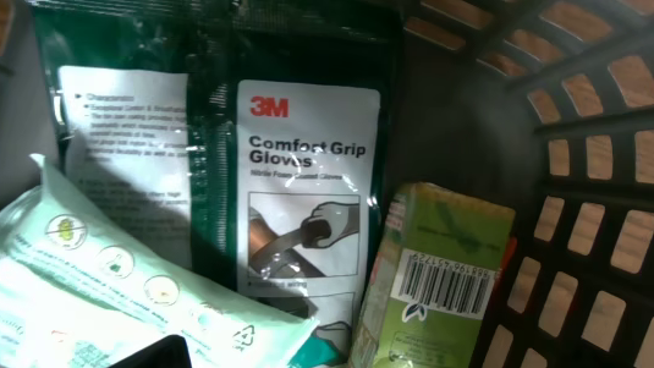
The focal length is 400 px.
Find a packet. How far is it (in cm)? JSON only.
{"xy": [51, 230], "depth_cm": 14.1}
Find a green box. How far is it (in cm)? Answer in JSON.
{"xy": [437, 265], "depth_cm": 14.7}
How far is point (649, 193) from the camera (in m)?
0.141
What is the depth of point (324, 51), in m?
0.170
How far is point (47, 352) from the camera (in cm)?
15.2
